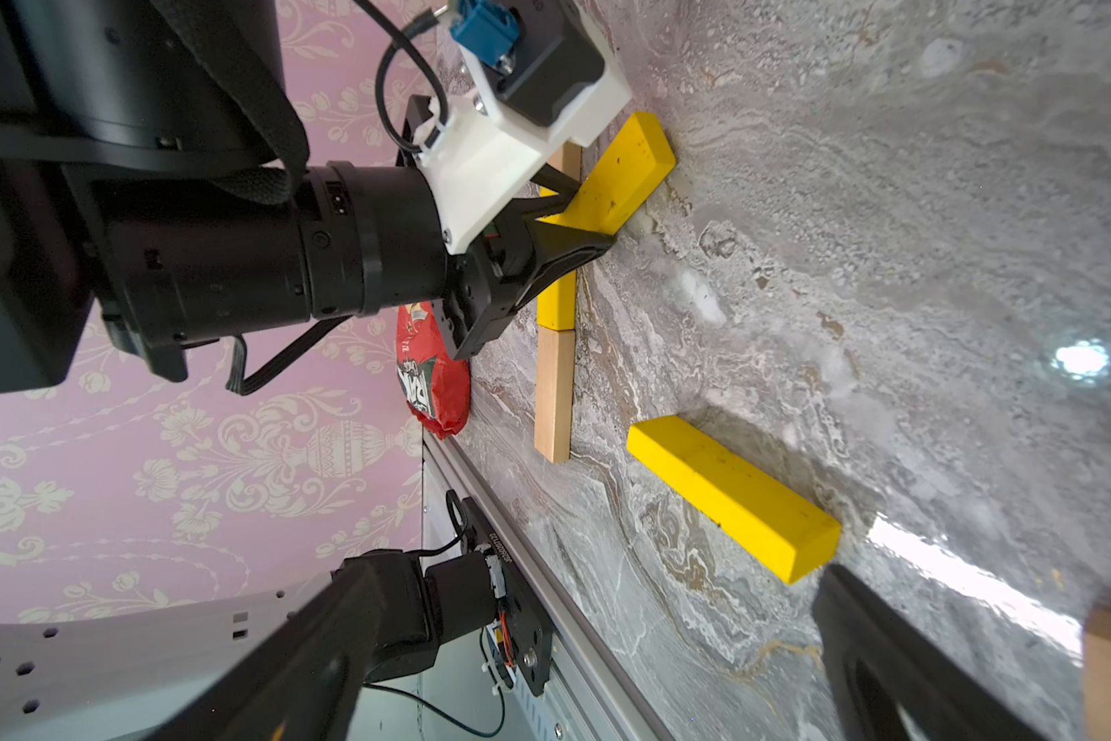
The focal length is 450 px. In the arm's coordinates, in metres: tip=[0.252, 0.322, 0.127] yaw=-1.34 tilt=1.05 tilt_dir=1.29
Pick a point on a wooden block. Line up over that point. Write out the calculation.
Wooden block: at (780, 528)
Spot straight below the gripper: (867, 486)
Error right in the picture ≈ -0.017 m
Error up in the picture ≈ -0.015 m
Picture right, in the arm's axes = (cos(yaw), sin(yaw)) = (cos(-1.34), sin(-1.34)) = (0.229, -0.973)
Picture up, in the arm's axes = (-sin(yaw), cos(yaw)) = (0.973, 0.229)
Move = error right × picture right + error up × picture up = -0.017 × (0.229, -0.973) + (-0.015) × (0.973, 0.229) = (-0.018, 0.013) m
New position = tip + move = (0.252, 0.322) + (-0.018, 0.013) = (0.234, 0.335) m
Length of the move = √((-0.018)² + 0.013²) = 0.022 m
Lined up to begin with (within 0.02 m)? 0.022 ≥ 0.02, so no
